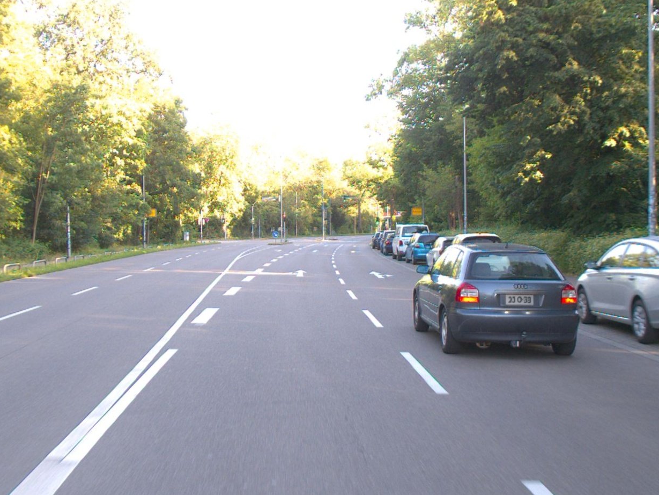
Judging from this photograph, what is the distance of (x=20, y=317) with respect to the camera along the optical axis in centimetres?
1465

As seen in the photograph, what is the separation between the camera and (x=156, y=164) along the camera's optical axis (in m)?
78.0

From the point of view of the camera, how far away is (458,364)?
33.5 feet

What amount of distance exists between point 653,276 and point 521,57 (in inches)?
674

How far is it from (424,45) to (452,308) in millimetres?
53717

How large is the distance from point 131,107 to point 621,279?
2305 inches

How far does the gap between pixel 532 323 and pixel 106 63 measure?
62955mm

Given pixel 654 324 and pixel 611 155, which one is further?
pixel 611 155

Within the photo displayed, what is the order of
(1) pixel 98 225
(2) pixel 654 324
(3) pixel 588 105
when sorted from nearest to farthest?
(2) pixel 654 324, (3) pixel 588 105, (1) pixel 98 225

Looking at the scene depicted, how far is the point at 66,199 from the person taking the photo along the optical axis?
45.2 m

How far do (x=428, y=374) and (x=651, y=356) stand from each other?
3.43 m

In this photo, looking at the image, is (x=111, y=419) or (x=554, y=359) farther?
(x=554, y=359)

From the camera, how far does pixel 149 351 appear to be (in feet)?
35.4

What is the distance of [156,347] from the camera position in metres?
11.1

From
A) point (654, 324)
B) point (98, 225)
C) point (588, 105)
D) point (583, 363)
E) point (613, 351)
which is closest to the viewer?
point (583, 363)

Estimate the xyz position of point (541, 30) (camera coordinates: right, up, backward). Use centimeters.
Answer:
(651, 634, -2676)

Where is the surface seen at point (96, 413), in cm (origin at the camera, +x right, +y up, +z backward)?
(-192, -131, -712)

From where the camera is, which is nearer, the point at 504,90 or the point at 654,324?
the point at 654,324

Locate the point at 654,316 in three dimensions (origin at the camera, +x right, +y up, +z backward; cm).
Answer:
(459, -93, -1243)

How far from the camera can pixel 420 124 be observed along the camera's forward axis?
72643 millimetres

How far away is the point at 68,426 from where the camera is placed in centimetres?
665

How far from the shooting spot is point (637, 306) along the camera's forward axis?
13016 millimetres

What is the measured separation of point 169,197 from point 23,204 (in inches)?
1415
